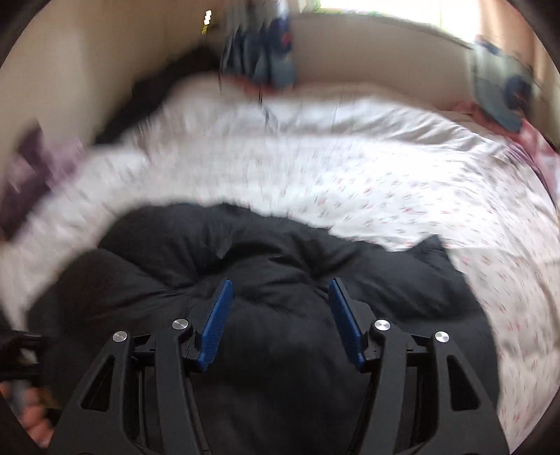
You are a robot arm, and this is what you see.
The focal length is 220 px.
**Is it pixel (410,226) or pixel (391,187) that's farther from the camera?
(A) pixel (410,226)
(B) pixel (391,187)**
B

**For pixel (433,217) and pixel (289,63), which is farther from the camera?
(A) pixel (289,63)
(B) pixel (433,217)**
A

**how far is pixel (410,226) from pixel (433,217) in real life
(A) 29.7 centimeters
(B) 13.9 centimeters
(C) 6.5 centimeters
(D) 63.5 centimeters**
C

